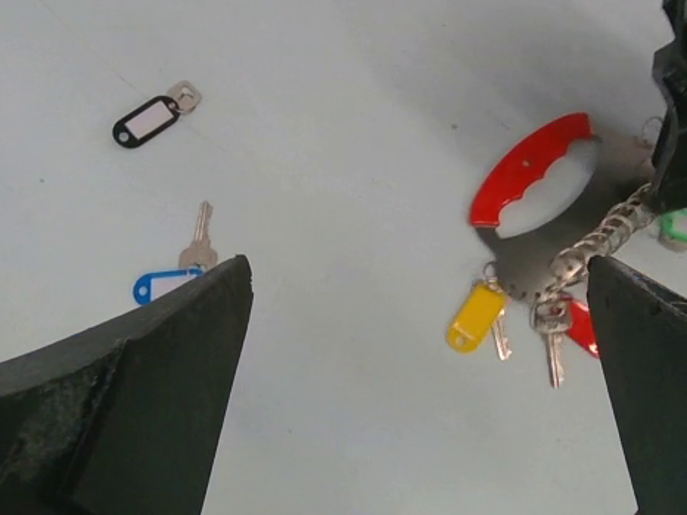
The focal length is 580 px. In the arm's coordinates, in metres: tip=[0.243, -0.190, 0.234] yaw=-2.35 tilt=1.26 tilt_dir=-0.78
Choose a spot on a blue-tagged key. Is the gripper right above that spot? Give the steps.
Blue-tagged key: pixel (151, 285)
Spot straight below the gripper: (422, 364)
Offset right in the image ≈ -0.175 m
Offset up in the image ≈ 0.049 m
Image right, in the arm's axes = (cos(yaw), sin(yaw)) = (cos(-2.35), sin(-2.35)) = (-0.703, -0.711)
Image up, in the arm's axes = (-sin(yaw), cos(yaw)) = (0.711, -0.703)
Move = offset right · image right + offset up · image up = -0.175 · (-0.703, -0.711) + 0.049 · (0.711, -0.703) = (0.158, 0.090) m
New position = tip + move = (0.243, -0.190) + (0.158, 0.090) = (0.401, -0.100) m
Length of the move = √(0.158² + 0.090²) = 0.182 m
Lined up (within 0.02 m)? 0.182 ≥ 0.02, so no
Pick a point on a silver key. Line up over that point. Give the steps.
Silver key: pixel (552, 315)
Spot straight below the gripper: (422, 364)
Offset right in the image ≈ 0.084 m
Offset up in the image ≈ 0.029 m
Image right, in the arm's axes = (cos(yaw), sin(yaw)) = (cos(-2.35), sin(-2.35)) = (-0.703, -0.711)
Image up, in the arm's axes = (-sin(yaw), cos(yaw)) = (0.711, -0.703)
Move = offset right · image right + offset up · image up = 0.084 · (-0.703, -0.711) + 0.029 · (0.711, -0.703) = (-0.038, -0.080) m
New position = tip + move = (0.243, -0.190) + (-0.038, -0.080) = (0.205, -0.270) m
Length of the move = √((-0.038)² + (-0.080)²) = 0.089 m
Already lined up (within 0.02 m)? 0.089 ≥ 0.02, so no
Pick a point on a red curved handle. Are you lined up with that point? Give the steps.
Red curved handle: pixel (528, 161)
Spot straight below the gripper: (422, 364)
Offset right in the image ≈ 0.075 m
Offset up in the image ≈ 0.136 m
Image right, in the arm's axes = (cos(yaw), sin(yaw)) = (cos(-2.35), sin(-2.35)) = (-0.703, -0.711)
Image up, in the arm's axes = (-sin(yaw), cos(yaw)) = (0.711, -0.703)
Move = offset right · image right + offset up · image up = 0.075 · (-0.703, -0.711) + 0.136 · (0.711, -0.703) = (0.044, -0.149) m
New position = tip + move = (0.243, -0.190) + (0.044, -0.149) = (0.287, -0.339) m
Length of the move = √(0.044² + (-0.149)²) = 0.155 m
Lined up (within 0.02 m)? 0.155 ≥ 0.02, so no
